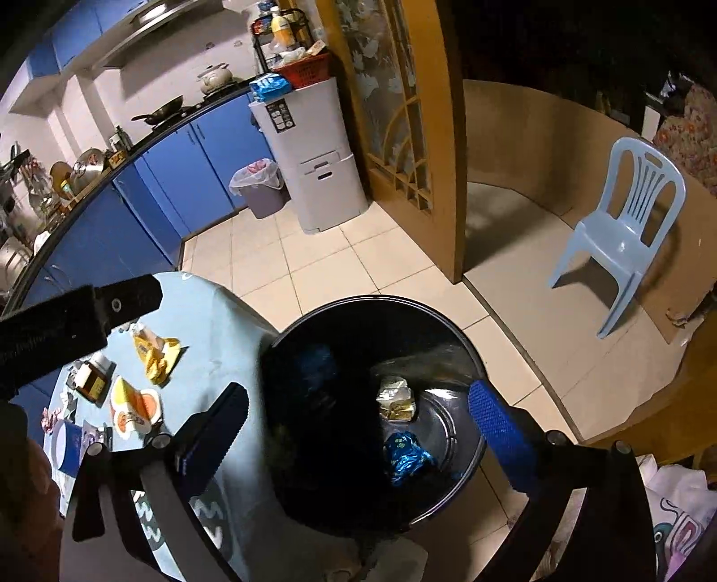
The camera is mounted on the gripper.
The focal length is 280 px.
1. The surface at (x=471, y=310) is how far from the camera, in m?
The camera is 0.873 meters from the surface at (x=471, y=310).
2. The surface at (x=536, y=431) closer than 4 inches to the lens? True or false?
true
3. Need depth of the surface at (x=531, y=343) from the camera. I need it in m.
Approximately 0.726 meters.
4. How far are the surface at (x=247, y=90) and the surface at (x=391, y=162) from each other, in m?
Around 1.044 meters.
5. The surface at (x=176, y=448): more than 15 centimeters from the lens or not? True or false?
false
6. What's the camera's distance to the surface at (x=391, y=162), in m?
0.970 meters, roughly.
